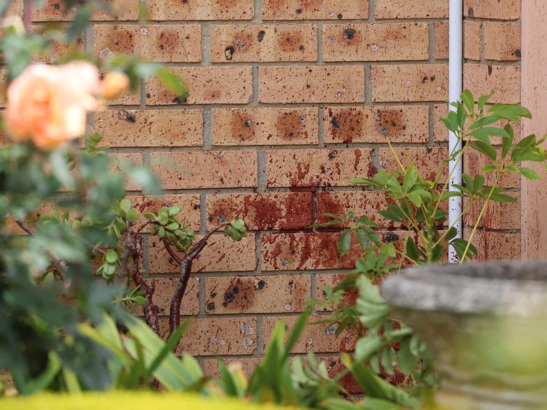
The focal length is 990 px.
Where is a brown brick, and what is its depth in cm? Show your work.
Location: (149, 128)
Endpoints: (94, 127), (202, 128)
Apparent size = sqrt((202 - 94)**2 + (128 - 127)**2) = 108 px
Real size ~ 22.5 cm
Depth = focal length * real size / apparent size = 990 * 22.5 / 108 = 206.2 cm
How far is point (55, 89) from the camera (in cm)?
127.3
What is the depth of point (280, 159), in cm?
209.2
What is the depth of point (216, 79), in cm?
208.4
